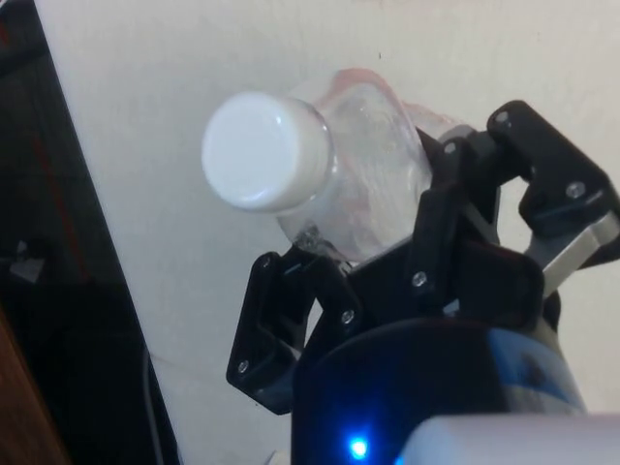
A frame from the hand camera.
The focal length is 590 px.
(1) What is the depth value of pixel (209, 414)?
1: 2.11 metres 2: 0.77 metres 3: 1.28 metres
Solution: 2: 0.77 metres
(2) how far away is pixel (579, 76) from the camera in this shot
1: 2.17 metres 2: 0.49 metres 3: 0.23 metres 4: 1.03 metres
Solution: 2: 0.49 metres
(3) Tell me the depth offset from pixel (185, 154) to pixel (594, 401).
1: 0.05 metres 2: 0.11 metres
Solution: 2: 0.11 metres
